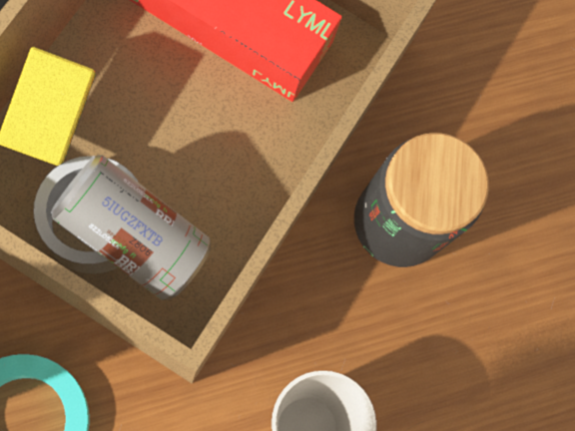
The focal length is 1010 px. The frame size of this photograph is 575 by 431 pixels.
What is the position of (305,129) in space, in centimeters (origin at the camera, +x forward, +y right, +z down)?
(96.2, 1.8, -8.2)

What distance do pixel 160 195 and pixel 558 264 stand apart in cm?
38.1

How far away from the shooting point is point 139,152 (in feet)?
3.076

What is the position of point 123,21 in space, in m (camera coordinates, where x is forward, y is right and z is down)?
(0.967, -0.159, -0.188)

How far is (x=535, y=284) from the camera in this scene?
95.5 centimetres

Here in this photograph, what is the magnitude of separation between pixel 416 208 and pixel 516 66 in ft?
0.900

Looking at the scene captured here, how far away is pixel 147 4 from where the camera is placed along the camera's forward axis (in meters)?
0.954

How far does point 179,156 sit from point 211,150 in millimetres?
31

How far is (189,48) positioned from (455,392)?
409 millimetres

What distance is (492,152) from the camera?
0.982 metres

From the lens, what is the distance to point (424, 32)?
1.004 metres

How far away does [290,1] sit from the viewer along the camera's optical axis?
0.917 m

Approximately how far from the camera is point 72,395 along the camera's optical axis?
85.8 cm

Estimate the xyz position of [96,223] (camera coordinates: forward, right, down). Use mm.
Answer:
(798, -152, 7)

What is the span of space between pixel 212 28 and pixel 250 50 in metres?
0.041

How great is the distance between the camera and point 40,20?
2.921 ft

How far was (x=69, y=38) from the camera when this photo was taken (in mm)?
956
